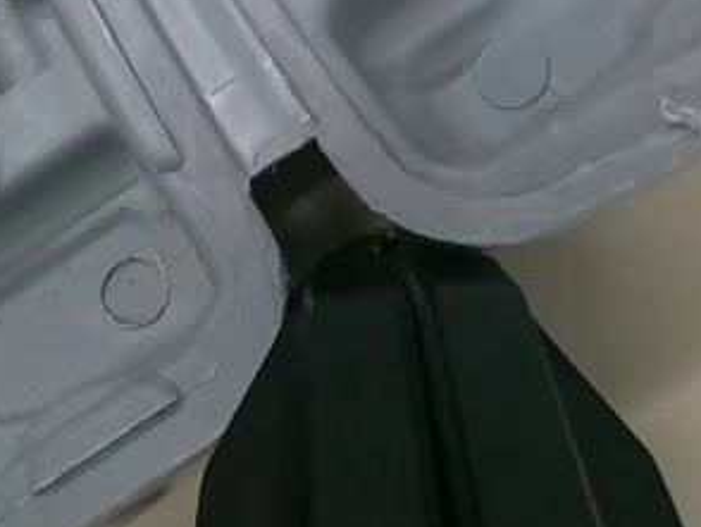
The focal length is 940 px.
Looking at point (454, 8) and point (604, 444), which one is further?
point (454, 8)

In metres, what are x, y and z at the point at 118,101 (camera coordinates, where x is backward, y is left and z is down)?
(-0.094, 0.024, -0.016)

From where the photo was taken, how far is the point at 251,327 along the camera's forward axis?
8.3 cm

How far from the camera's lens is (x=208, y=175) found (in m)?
0.09

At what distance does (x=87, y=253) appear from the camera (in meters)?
0.10

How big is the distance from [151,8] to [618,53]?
0.05 metres

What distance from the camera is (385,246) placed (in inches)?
3.53

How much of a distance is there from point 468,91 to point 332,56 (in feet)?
0.05

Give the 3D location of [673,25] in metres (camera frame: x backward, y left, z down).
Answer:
(-0.093, -0.032, -0.024)

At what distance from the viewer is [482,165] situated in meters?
0.09

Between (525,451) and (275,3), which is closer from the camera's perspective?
(525,451)

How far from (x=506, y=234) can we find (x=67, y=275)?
1.87 inches

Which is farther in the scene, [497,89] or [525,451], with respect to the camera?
[497,89]

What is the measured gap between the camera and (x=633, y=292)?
0.10m

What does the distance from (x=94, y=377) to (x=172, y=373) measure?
0.062 ft

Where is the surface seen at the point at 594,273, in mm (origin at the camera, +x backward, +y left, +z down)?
(-100, -25, 1)

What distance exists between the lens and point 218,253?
0.282 ft

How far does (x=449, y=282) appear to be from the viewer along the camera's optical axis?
82mm

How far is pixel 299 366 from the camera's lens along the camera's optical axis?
7.5cm
